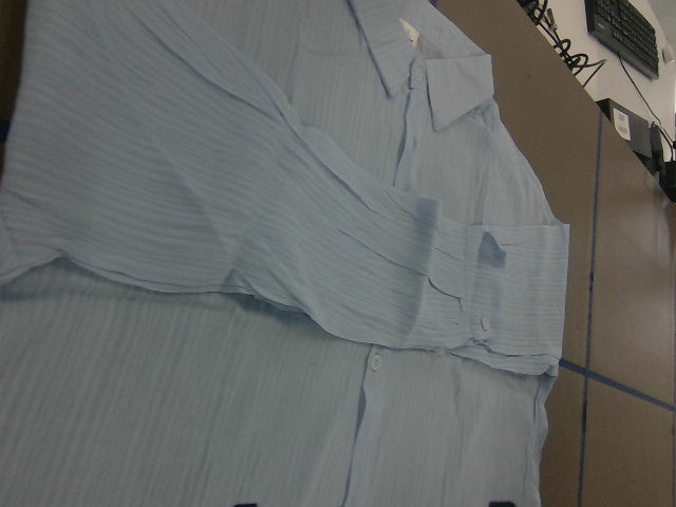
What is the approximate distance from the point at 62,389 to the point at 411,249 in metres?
0.274

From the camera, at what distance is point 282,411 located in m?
0.321

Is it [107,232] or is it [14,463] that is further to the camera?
[107,232]

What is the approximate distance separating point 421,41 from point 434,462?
1.235ft

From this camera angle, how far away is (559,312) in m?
0.575

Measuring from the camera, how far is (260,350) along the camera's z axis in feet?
1.026

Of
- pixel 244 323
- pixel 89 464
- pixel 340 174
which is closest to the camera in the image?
pixel 89 464

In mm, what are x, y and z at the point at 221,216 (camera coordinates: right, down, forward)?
(-71, -25, 299)

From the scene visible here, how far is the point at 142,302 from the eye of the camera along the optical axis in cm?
26.4

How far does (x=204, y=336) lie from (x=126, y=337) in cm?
4.5

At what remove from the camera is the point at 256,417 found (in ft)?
1.008

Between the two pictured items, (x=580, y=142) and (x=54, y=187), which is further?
(x=580, y=142)

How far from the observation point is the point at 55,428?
23.2cm

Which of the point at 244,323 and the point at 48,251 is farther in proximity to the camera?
the point at 244,323

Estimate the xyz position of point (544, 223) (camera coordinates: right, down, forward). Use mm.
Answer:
(247, -40, 589)

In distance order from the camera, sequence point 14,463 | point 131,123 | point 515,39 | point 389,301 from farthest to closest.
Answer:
point 515,39 > point 389,301 > point 131,123 > point 14,463

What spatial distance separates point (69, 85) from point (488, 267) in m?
0.391

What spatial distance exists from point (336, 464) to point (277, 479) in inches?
2.01

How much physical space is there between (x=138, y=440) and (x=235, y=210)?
14.0 centimetres

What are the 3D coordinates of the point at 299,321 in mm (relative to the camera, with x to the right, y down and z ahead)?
(-27, 45, 335)

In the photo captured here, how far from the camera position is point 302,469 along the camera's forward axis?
32.8 cm

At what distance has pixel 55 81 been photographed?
24.4cm

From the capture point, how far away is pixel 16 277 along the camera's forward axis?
0.742 ft
